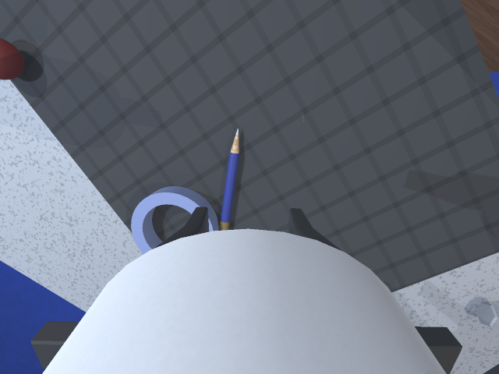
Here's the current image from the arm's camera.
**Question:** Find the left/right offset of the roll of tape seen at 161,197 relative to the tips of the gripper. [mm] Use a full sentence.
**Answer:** The arm's lateral step to align the jaws with the roll of tape seen at 161,197 is 103 mm to the left.

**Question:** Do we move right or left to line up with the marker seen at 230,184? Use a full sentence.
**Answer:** The marker seen at 230,184 is positioned to the gripper's left.

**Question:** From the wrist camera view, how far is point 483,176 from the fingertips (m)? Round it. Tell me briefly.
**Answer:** Point 483,176 is located 0.29 m from the end effector's fingertips.

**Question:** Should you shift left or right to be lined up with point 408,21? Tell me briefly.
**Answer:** To reach point 408,21, the hand has to go right.

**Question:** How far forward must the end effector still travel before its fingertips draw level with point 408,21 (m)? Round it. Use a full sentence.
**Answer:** In the pointing direction, the distance still to close between the jaws and point 408,21 is 0.17 m.

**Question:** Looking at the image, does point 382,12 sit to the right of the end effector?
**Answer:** yes

